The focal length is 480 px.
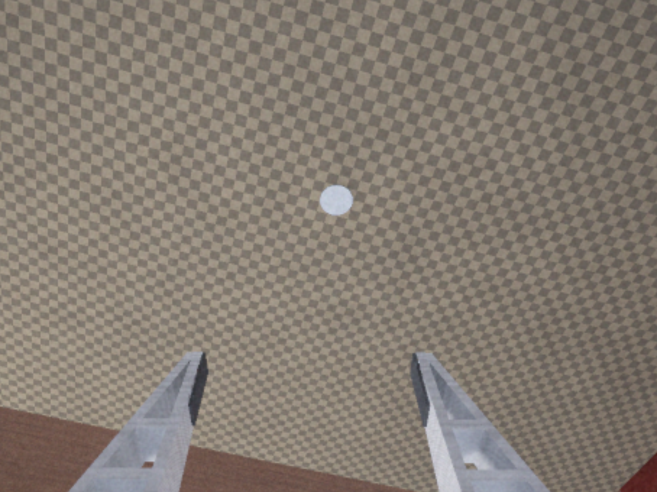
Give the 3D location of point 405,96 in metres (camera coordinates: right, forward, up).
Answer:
(0.054, 0.338, 0.105)

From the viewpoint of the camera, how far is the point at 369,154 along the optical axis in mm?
359

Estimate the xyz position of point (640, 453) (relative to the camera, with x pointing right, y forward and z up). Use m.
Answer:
(0.332, 0.528, -0.222)

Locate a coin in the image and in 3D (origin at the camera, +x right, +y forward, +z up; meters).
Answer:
(336, 200), at (0.006, 0.376, 0.036)

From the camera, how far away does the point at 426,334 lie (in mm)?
447

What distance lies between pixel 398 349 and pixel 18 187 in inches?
14.09

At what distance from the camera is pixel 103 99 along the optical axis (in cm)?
33.7

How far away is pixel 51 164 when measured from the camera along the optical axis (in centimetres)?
36.2

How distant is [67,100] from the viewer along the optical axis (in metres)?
0.338

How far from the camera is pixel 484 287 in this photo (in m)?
0.420

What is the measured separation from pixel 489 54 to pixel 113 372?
0.440m

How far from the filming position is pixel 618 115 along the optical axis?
1.136 ft

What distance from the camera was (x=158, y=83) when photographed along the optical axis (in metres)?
0.332
